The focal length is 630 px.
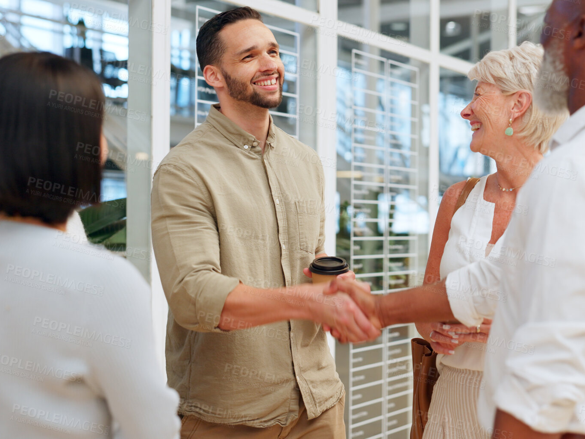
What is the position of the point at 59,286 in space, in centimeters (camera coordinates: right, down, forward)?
(-34, 10, 94)

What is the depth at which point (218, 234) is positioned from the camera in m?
1.72

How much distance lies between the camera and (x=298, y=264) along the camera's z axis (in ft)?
6.14

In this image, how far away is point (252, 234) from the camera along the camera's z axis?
1782mm

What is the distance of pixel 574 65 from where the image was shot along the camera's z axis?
1125 millimetres

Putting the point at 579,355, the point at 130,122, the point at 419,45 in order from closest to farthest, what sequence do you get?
the point at 579,355 → the point at 130,122 → the point at 419,45

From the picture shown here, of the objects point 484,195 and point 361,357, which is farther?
point 361,357

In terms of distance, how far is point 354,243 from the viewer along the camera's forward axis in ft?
11.2

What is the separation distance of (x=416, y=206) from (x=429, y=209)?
5.0 inches

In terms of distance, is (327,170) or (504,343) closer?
(504,343)

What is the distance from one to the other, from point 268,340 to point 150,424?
84cm

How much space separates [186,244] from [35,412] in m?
0.73

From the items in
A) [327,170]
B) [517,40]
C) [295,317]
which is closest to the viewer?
[295,317]

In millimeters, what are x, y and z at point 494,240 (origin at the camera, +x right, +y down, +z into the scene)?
(594, 63, 1830)

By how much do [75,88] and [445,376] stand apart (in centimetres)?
135

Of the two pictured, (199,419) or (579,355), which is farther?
(199,419)

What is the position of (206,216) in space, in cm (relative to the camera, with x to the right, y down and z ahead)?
(-23, -1, 170)

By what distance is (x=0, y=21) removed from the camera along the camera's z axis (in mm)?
2191

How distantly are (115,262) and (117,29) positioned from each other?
170 cm

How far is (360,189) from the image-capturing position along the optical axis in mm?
3473

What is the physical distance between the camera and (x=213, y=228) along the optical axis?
5.56 ft

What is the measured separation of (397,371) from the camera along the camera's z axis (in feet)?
12.2

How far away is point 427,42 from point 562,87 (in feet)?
9.51
